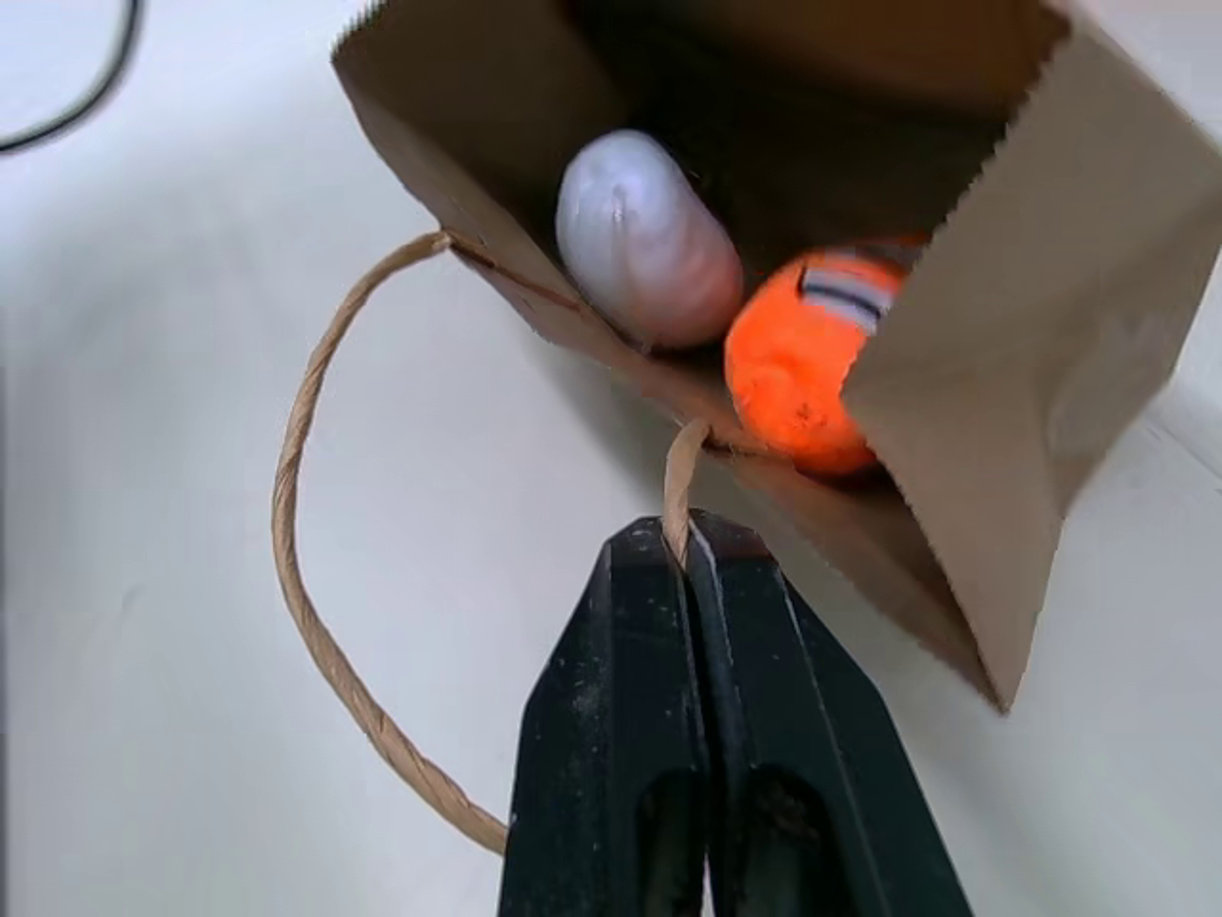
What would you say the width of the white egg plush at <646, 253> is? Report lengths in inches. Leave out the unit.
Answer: 1.6
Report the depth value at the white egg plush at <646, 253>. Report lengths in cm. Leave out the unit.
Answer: 19.7
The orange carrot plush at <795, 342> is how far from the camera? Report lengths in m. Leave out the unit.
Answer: 0.180
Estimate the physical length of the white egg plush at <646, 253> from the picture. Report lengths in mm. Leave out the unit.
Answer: 63
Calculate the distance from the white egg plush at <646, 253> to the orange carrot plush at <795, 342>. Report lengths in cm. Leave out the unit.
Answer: 4.6
